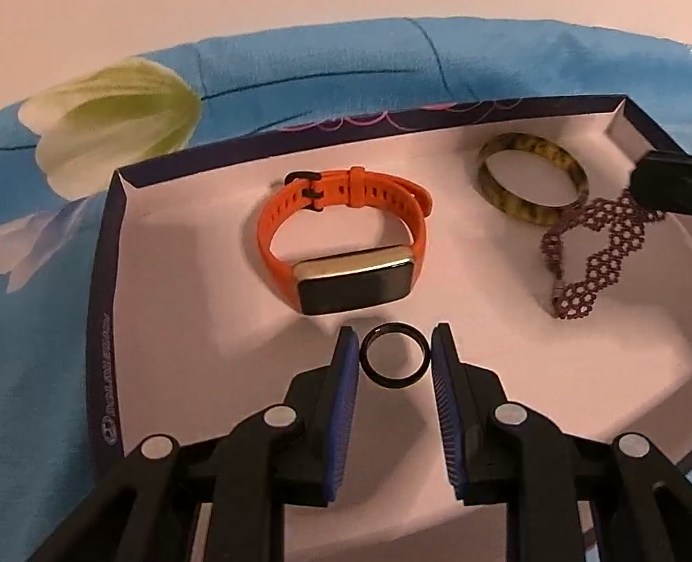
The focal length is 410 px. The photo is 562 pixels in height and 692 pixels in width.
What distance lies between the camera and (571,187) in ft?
0.61

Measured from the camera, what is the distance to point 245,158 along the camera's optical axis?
0.568ft

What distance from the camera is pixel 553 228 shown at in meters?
0.16

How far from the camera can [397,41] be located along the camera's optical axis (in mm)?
215

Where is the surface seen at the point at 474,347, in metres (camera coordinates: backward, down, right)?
(-0.144, 0.025, 0.046)

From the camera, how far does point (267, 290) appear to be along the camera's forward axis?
158mm

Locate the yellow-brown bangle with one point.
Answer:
(532, 189)

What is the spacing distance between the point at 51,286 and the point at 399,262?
0.525 feet

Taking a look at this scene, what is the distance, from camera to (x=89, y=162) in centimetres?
21.3

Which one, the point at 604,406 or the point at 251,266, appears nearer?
the point at 604,406

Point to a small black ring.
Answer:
(395, 355)

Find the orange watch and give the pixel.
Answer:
(342, 251)

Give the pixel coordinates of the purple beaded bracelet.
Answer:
(595, 257)

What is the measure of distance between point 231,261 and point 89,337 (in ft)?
0.22

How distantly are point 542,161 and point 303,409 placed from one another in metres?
0.18

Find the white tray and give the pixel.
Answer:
(175, 270)

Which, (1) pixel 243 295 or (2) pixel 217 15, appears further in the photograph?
(2) pixel 217 15

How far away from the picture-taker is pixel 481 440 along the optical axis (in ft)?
0.25

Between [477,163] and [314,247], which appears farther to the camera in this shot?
[477,163]

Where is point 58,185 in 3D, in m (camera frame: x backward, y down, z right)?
(-0.216, -0.055, -0.191)

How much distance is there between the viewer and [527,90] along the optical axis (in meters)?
0.25

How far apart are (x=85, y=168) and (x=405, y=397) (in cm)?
22.8
